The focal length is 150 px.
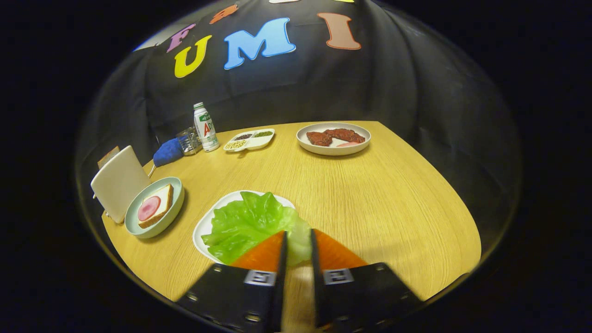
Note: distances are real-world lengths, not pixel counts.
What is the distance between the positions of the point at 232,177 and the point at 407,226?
369mm

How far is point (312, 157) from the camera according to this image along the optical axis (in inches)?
14.43

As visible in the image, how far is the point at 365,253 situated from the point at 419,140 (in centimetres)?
66.4

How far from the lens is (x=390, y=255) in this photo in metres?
0.138

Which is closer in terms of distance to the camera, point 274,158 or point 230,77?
point 274,158

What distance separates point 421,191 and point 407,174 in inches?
2.44

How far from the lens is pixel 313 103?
583mm

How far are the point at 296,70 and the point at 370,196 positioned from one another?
0.646m

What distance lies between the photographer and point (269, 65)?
0.533 metres

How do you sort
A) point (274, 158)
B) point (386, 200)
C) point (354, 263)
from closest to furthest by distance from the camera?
1. point (354, 263)
2. point (386, 200)
3. point (274, 158)

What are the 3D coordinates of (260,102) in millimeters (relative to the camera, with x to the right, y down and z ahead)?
(-188, -382, 631)

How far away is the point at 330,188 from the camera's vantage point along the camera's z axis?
0.872ft

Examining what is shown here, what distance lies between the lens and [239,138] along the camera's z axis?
52.3 cm

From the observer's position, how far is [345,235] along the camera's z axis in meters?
0.180

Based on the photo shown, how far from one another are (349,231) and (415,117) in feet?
2.147

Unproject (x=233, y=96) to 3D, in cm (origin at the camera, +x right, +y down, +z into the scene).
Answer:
(-34.6, -45.3, 64.2)

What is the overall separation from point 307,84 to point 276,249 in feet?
2.207

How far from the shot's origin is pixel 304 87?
556mm

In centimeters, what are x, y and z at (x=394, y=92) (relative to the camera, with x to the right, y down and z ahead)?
(41.0, -39.7, 47.0)

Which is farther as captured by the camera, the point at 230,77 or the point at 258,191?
the point at 230,77

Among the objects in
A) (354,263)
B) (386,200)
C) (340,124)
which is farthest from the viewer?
(340,124)

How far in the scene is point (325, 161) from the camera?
1.127 ft

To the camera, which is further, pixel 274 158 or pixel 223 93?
pixel 223 93
